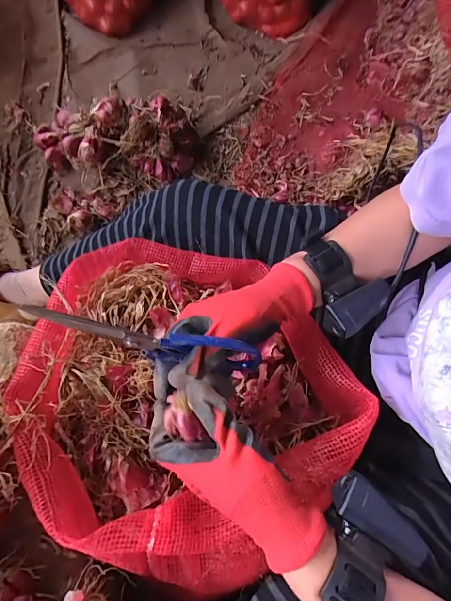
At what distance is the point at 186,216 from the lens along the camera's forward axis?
0.474 metres

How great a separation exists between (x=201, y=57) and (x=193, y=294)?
0.853 meters

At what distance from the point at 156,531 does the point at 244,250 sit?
313 mm

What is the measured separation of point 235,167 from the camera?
84.9 cm

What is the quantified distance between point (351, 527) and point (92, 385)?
0.890ft

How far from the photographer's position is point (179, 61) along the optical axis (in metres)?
0.964

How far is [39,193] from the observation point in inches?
31.72

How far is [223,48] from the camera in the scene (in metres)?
0.994

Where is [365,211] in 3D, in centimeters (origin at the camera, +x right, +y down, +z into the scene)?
(14.3, -9.2, 36.5)

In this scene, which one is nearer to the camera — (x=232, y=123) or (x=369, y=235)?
(x=369, y=235)

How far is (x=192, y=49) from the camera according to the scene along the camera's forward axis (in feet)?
3.239

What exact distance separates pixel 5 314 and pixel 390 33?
1230mm

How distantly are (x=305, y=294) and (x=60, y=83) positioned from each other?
36.44 inches

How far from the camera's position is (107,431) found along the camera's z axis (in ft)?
1.241

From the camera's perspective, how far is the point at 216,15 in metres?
1.032

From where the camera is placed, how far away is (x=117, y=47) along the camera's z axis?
93.7cm

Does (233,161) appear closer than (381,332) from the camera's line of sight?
No

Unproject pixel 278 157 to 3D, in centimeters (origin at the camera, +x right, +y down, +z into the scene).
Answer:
(13.0, -34.9, 86.9)

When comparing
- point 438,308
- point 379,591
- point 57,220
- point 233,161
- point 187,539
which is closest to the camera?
point 379,591

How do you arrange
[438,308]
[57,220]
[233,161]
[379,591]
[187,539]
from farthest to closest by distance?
[233,161] > [57,220] > [438,308] > [187,539] > [379,591]

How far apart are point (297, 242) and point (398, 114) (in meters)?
0.747

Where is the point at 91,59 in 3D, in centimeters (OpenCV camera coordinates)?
(-34.8, -62.8, 92.6)
